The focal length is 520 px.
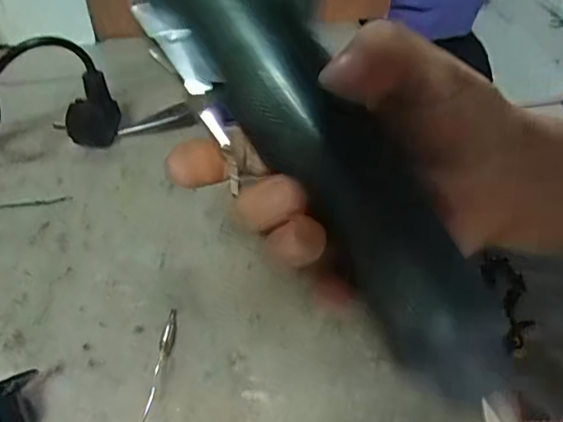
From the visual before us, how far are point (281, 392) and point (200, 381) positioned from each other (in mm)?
42

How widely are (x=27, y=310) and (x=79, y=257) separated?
43mm

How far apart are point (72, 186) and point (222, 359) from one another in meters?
0.176

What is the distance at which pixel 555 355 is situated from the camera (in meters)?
1.115

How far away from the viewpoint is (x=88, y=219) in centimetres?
34.0

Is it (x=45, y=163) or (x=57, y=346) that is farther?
(x=45, y=163)

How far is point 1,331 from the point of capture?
28.5cm

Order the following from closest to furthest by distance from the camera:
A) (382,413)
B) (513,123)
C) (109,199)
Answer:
(513,123), (382,413), (109,199)

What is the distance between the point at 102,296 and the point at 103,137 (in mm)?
138

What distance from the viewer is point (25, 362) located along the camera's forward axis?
271mm

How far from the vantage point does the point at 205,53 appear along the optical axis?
0.569 feet

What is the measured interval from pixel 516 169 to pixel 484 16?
1.820 meters

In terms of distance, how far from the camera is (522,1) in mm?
2095

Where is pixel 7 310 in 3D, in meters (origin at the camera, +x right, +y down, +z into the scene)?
(-0.155, 0.056, 0.294)

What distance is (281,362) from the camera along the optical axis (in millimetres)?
263

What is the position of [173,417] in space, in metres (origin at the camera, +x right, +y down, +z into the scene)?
(-0.052, 0.099, 0.249)

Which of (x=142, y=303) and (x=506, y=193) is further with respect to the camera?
(x=142, y=303)

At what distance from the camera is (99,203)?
350mm

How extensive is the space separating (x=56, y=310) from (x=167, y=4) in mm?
193

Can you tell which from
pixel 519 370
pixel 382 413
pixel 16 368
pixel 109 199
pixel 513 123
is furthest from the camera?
pixel 519 370

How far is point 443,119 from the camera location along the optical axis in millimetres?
185

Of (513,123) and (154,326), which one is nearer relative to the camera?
(513,123)

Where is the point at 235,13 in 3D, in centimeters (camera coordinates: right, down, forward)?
(-1.5, -6.6, 17.4)
